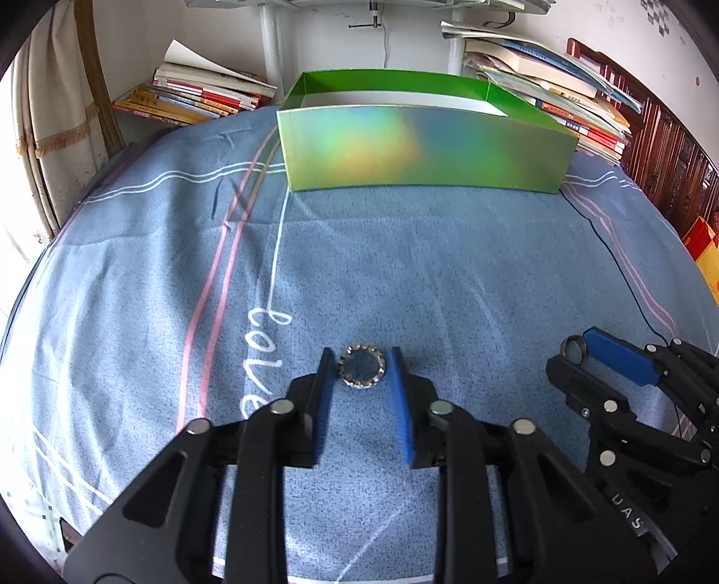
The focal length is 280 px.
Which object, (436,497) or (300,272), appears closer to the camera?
(436,497)

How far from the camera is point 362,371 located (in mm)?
128

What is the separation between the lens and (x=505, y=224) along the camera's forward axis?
0.643ft

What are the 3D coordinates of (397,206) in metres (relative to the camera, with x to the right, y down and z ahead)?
(0.030, -0.061, 0.206)

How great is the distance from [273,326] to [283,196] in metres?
0.123

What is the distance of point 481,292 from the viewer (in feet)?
0.511

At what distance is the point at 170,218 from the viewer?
0.199m

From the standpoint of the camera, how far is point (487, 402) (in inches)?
4.54

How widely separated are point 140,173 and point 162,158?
0.136 ft

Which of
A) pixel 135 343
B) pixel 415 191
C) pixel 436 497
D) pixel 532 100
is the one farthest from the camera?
pixel 532 100

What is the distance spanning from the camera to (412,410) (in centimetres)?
7.8

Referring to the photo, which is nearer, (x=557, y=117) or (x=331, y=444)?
(x=331, y=444)

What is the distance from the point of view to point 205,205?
21.5 cm

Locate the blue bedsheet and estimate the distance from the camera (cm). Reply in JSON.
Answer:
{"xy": [405, 252], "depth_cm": 17.6}

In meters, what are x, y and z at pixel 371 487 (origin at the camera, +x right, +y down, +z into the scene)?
(0.005, 0.085, 0.094)

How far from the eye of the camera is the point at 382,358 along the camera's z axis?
131 mm

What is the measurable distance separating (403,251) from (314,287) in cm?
6.1

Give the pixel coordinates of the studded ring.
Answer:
[362,371]

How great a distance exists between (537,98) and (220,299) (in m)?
0.461

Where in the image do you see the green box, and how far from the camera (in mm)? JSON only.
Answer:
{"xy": [423, 148], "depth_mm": 194}
